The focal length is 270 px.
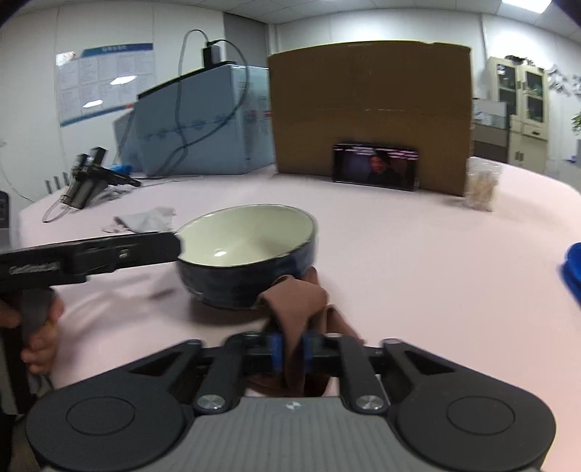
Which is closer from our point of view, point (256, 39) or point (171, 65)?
point (171, 65)

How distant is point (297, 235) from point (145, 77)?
127.48 inches

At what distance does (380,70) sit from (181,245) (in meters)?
0.462

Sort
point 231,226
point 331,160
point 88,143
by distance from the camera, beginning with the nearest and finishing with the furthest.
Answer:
1. point 231,226
2. point 331,160
3. point 88,143

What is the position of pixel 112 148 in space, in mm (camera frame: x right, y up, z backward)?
(-1847, 1127, -2184)

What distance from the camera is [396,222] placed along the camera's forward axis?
334 millimetres

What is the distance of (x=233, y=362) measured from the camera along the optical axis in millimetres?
74

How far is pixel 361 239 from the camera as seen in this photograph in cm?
30.0

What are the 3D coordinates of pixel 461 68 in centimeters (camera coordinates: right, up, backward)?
(28.9, 32.2, -30.8)

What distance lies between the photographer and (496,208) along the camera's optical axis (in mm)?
370

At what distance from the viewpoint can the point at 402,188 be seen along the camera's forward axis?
45.4 cm

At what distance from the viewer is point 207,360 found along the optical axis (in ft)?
0.276

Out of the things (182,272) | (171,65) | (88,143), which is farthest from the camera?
(171,65)

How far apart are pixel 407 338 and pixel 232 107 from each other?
604 millimetres

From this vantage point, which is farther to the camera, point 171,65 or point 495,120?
point 171,65

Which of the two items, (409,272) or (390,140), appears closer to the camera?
(409,272)

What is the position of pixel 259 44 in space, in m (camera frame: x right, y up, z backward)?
(-0.521, 3.472, -3.381)

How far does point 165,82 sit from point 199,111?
0.231 metres

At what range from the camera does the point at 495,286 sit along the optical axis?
20.3 centimetres

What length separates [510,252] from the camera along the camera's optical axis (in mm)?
249

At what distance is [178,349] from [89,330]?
18.2 cm

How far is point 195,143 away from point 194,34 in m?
3.275

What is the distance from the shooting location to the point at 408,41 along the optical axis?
0.330m
